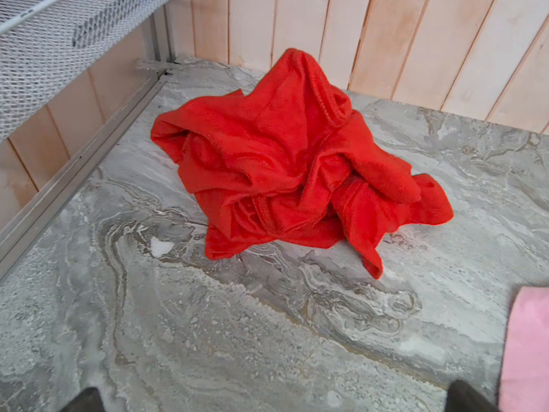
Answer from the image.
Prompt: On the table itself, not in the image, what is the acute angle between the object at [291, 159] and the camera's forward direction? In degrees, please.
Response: ~77°

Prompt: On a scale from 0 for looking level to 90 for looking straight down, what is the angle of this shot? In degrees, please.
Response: ~49°

